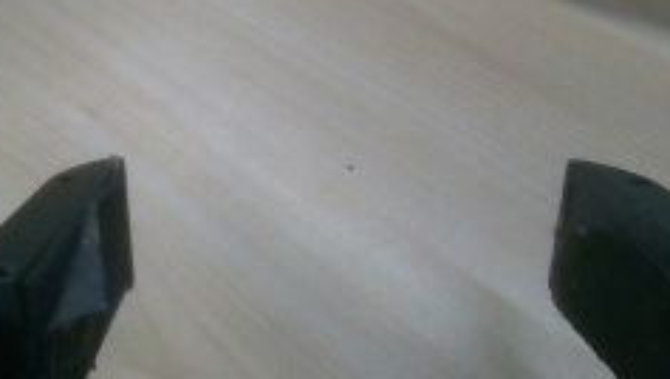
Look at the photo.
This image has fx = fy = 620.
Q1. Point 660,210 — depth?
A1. 8 cm

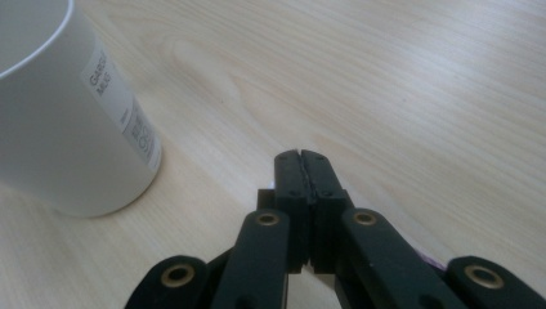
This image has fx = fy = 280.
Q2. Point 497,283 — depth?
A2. 6 cm

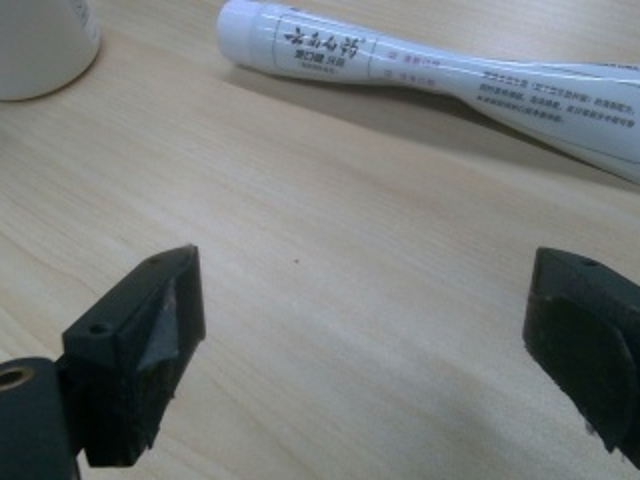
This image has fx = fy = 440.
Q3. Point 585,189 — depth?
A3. 16 cm

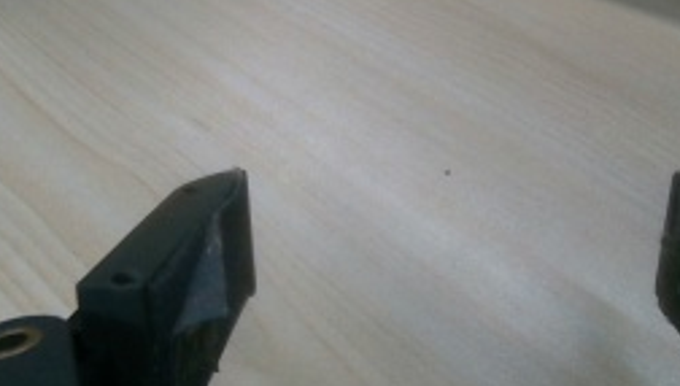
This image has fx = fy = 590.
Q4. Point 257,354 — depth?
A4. 14 cm

